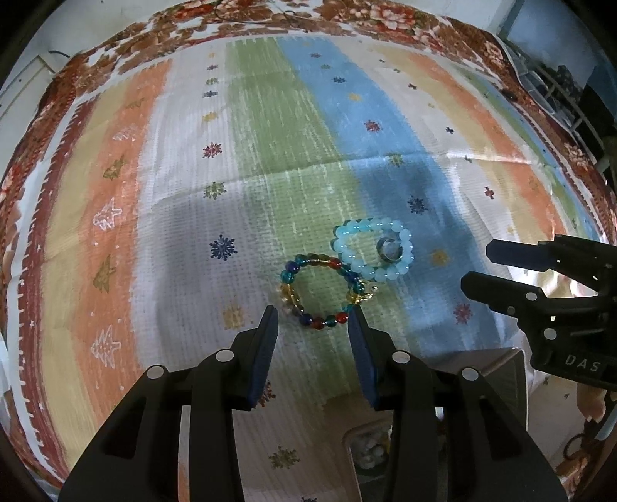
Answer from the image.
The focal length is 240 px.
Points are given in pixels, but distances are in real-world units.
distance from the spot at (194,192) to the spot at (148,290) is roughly 0.100 m
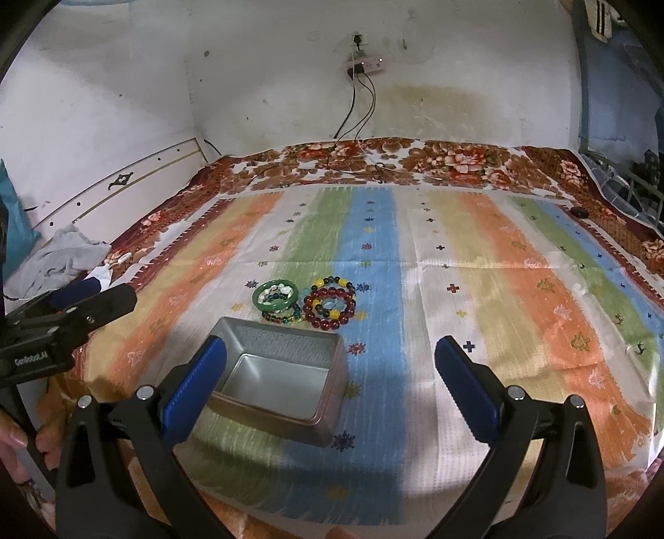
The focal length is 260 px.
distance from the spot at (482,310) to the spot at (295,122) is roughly 1.196 m
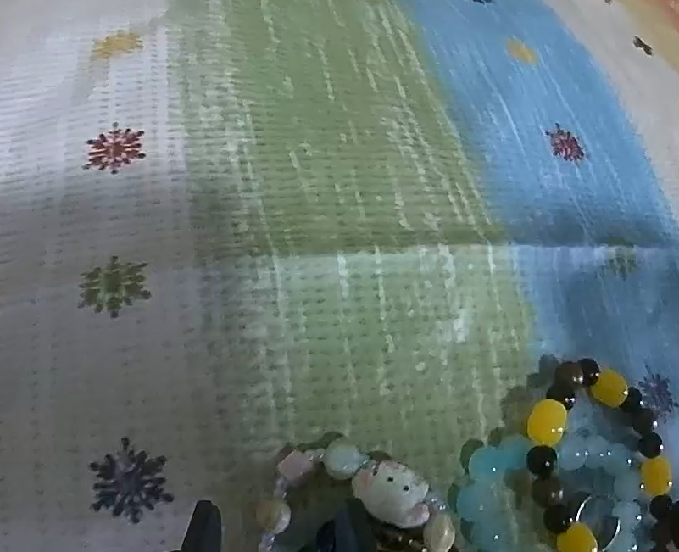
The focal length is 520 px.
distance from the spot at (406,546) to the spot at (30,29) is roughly 0.263 m
